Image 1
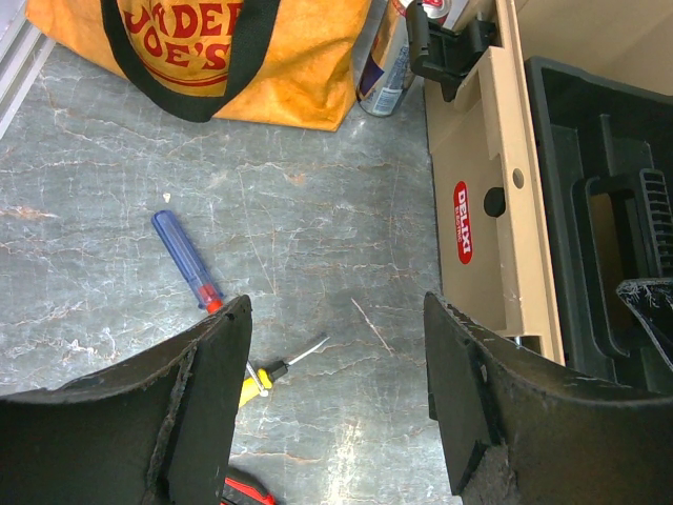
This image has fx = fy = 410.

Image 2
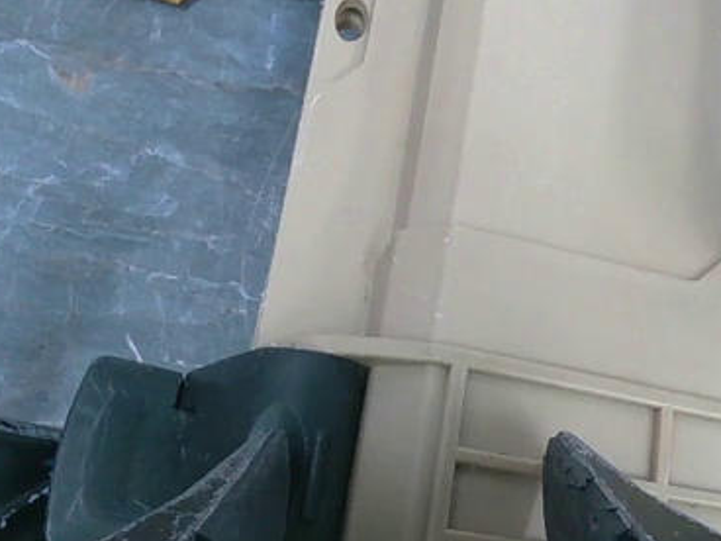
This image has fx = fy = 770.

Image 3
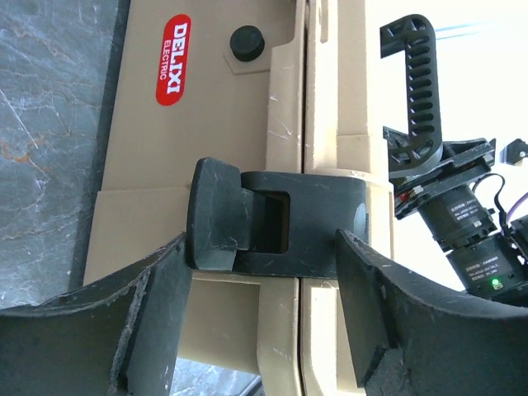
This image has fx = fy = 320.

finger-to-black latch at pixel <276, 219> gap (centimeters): 2
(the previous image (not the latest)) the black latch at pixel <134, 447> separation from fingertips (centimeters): 7
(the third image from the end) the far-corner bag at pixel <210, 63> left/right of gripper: left
